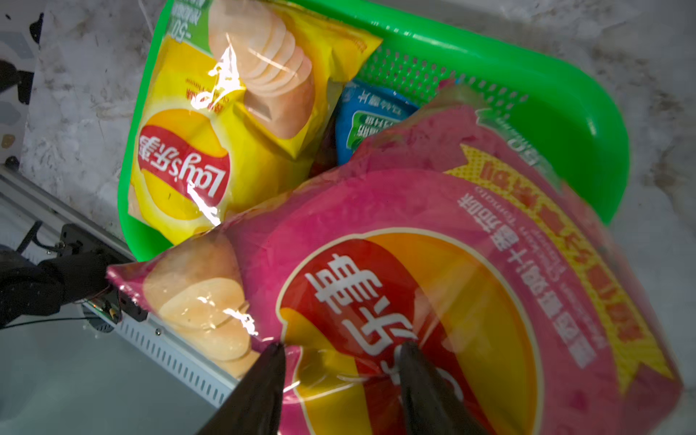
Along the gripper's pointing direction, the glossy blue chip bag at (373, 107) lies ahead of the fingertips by 5.9 inches.
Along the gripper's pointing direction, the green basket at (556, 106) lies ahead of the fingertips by 4.3 inches.
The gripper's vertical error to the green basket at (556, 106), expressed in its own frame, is 3.0 inches up.
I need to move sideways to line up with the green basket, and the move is 5.4 inches right.
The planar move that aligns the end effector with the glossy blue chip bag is 0.9 inches right and 2.9 inches up.
